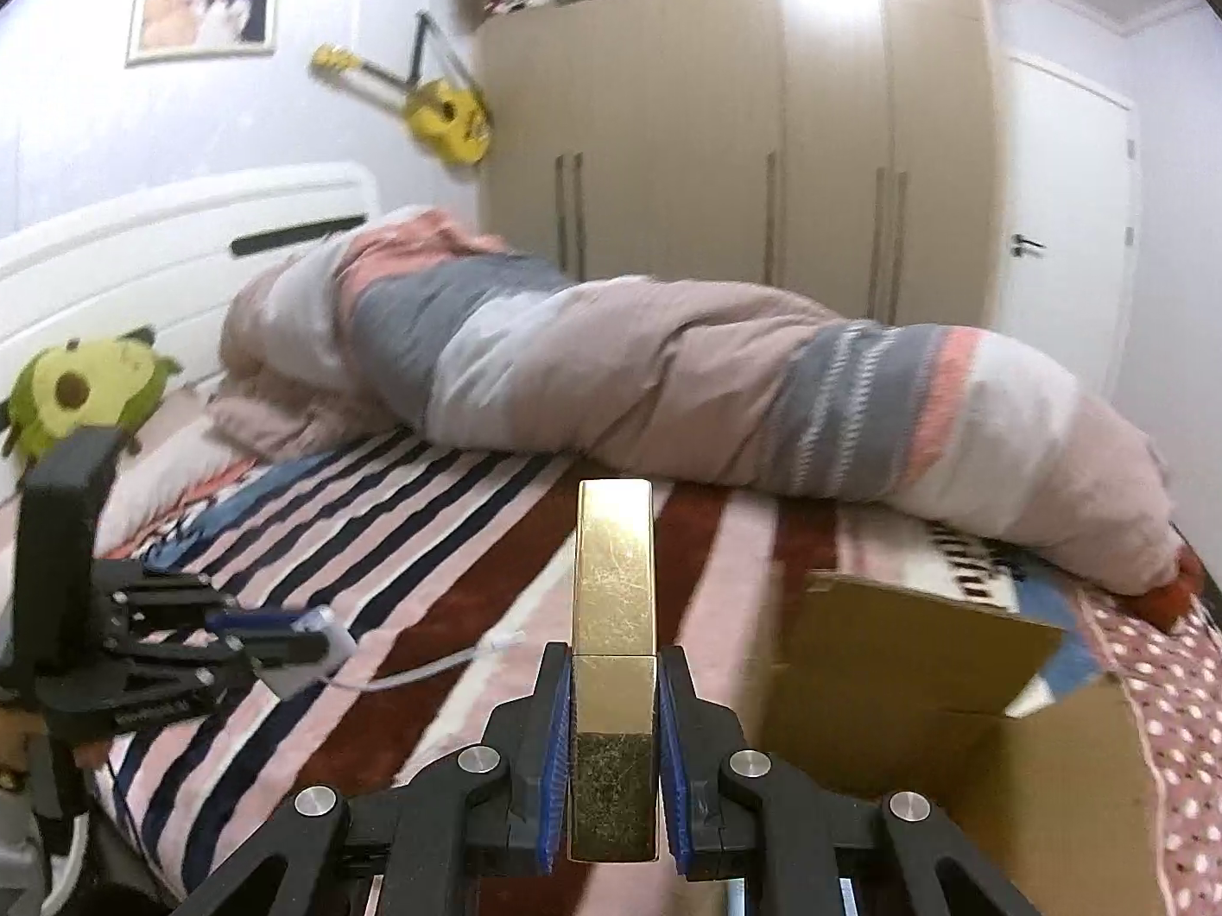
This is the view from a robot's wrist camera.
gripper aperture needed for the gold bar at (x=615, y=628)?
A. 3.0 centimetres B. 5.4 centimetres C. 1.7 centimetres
C.
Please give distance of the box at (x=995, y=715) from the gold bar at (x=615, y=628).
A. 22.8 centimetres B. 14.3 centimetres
A.
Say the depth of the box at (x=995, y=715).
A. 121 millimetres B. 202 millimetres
B.
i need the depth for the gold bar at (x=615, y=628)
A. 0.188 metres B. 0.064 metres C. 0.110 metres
C.
